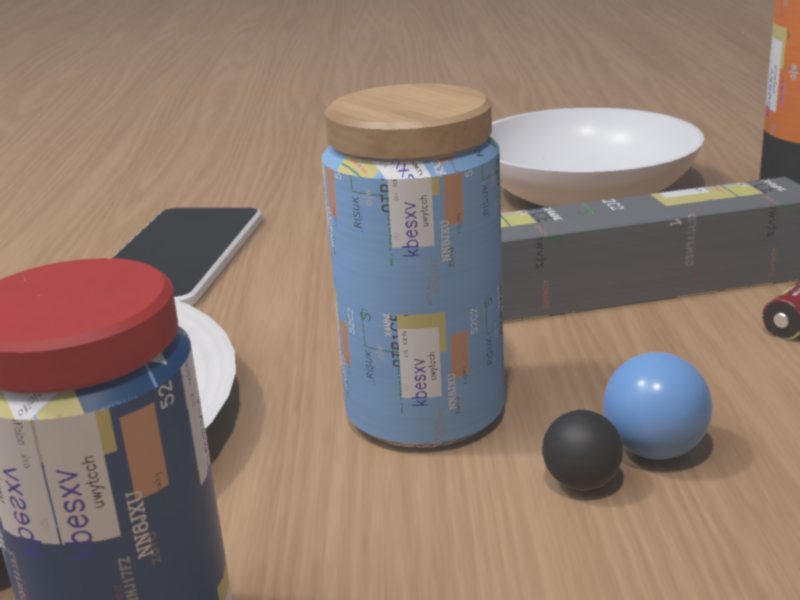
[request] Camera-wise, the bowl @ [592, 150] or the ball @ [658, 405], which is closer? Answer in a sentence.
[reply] Looking at the bowl @ [592, 150] and the ball @ [658, 405], what sits nearer the lens is the ball.
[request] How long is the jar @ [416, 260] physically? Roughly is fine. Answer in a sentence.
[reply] Measured end to end, the jar @ [416, 260] is approximately 15 cm.
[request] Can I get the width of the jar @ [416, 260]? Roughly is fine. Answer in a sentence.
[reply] A gripper closing on the jar @ [416, 260] needs an opening of about 7 cm.
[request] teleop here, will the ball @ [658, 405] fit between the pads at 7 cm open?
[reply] Yes.
